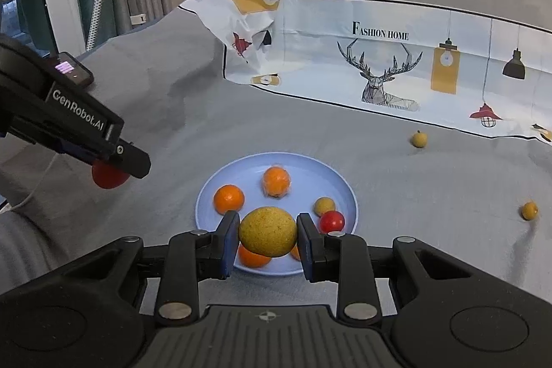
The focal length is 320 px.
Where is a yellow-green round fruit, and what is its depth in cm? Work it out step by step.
Position in the image: (267, 232)
Edge pixels: (268, 206), (268, 257)
Size in the image = 257 - 206 = 51 px
True size ≈ 2.1 cm
Distance from the camera = focal length * true size / size in the image = 320 * 2.1 / 51 = 13.2 cm
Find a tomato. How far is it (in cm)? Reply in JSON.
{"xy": [108, 177], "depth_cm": 18.9}
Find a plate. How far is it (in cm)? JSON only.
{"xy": [341, 190], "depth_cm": 39.6}
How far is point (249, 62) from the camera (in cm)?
69.6
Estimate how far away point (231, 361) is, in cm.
4.4
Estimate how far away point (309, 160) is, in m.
0.436
